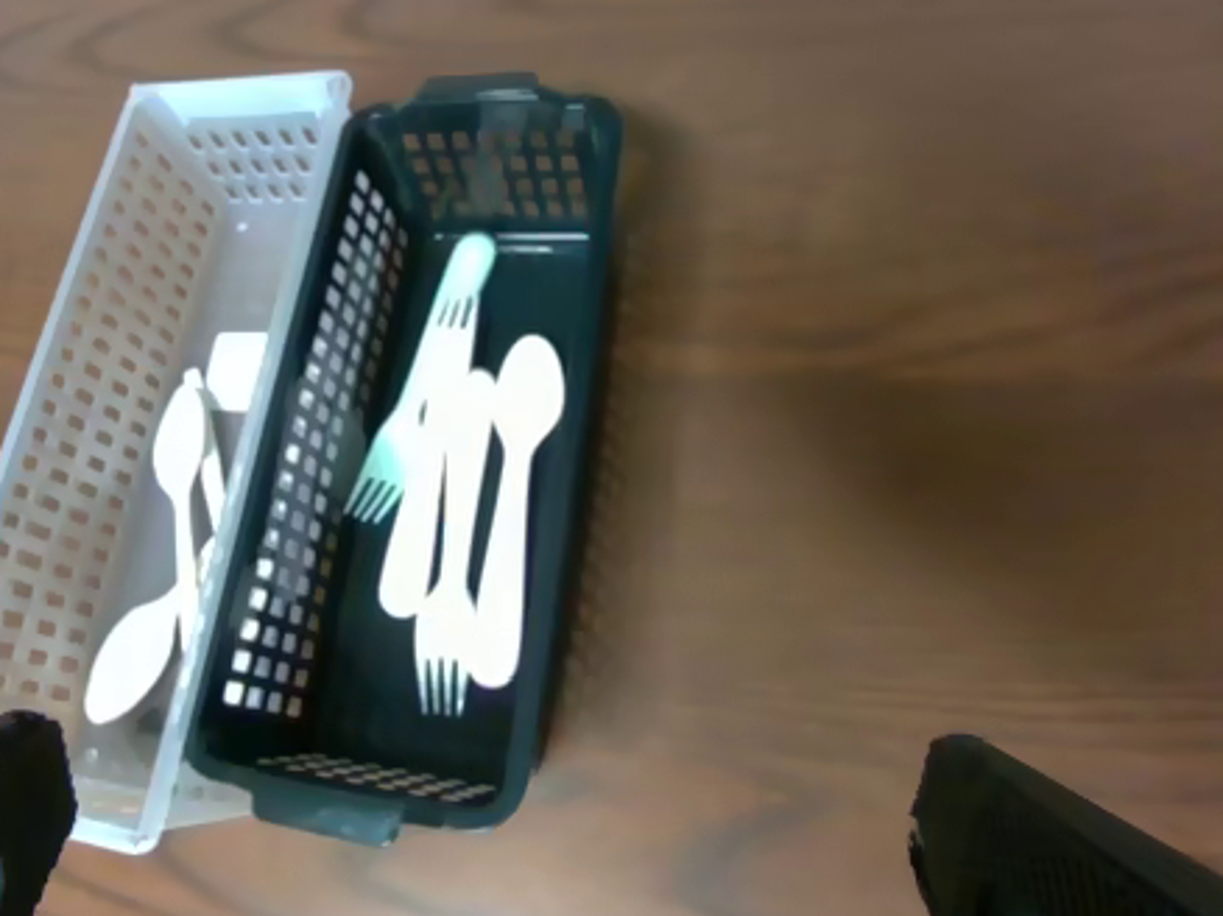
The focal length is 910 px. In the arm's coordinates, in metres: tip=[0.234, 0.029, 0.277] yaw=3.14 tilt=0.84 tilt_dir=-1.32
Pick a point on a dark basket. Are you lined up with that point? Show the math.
Dark basket: at (484, 157)
Spot straight below the gripper: (687, 818)
Error right in the image: about -0.065 m
Error up in the image: about 0.282 m
Image right, in the arm's axes = (cos(yaw), sin(yaw)) = (cos(3.14), sin(3.14)) = (-1.000, 0.002)
Image up, in the arm's axes = (-sin(yaw), cos(yaw)) = (-0.002, -1.000)
Move = error right * image right + error up * image up = -0.065 * (-1.000, 0.002) + 0.282 * (-0.002, -1.000) = (0.064, -0.282) m
New position = tip + move = (0.234, 0.029) + (0.064, -0.282) = (0.298, -0.253) m
Distance to move = sqrt(0.064^2 + (-0.282)^2) = 0.289 m
Lined up (within 0.02 m)? 0.289 >= 0.02, so no
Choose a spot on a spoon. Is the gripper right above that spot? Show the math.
Spoon: at (529, 386)
Spot straight below the gripper: (687, 818)
Error right in the image: about -0.056 m
Error up in the image: about 0.184 m
Image right, in the arm's axes = (cos(yaw), sin(yaw)) = (cos(3.14), sin(3.14)) = (-1.000, 0.002)
Image up, in the arm's axes = (-sin(yaw), cos(yaw)) = (-0.002, -1.000)
Move = error right * image right + error up * image up = -0.056 * (-1.000, 0.002) + 0.184 * (-0.002, -1.000) = (0.056, -0.184) m
New position = tip + move = (0.234, 0.029) + (0.056, -0.184) = (0.290, -0.155) m
Distance to move = sqrt(0.056^2 + (-0.184)^2) = 0.192 m
Lined up (within 0.02 m)? 0.192 >= 0.02, so no
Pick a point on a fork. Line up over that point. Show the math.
Fork: at (448, 342)
Spot straight below the gripper: (687, 818)
Error right in the image: about -0.094 m
Error up in the image: about 0.211 m
Image right, in the arm's axes = (cos(yaw), sin(yaw)) = (cos(3.14), sin(3.14)) = (-1.000, 0.002)
Image up, in the arm's axes = (-sin(yaw), cos(yaw)) = (-0.002, -1.000)
Move = error right * image right + error up * image up = -0.094 * (-1.000, 0.002) + 0.211 * (-0.002, -1.000) = (0.094, -0.211) m
New position = tip + move = (0.234, 0.029) + (0.094, -0.211) = (0.328, -0.182) m
Distance to move = sqrt(0.094^2 + (-0.211)^2) = 0.231 m
Lined up to begin with (within 0.02 m)? 0.231 >= 0.02, so no
